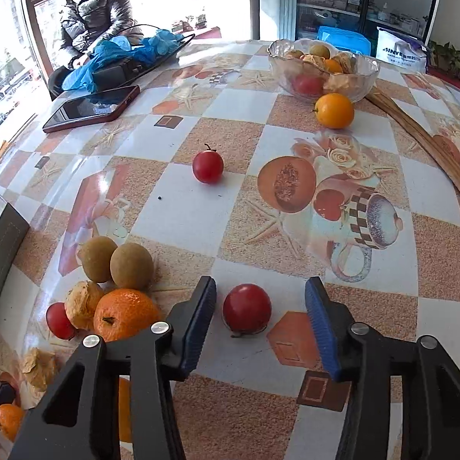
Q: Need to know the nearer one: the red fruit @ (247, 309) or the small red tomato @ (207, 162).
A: the red fruit
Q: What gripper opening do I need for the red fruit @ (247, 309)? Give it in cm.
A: 2 centimeters
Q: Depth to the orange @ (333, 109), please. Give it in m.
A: 0.18 meters
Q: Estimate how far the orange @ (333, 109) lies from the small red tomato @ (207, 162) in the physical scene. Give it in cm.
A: 12 centimeters
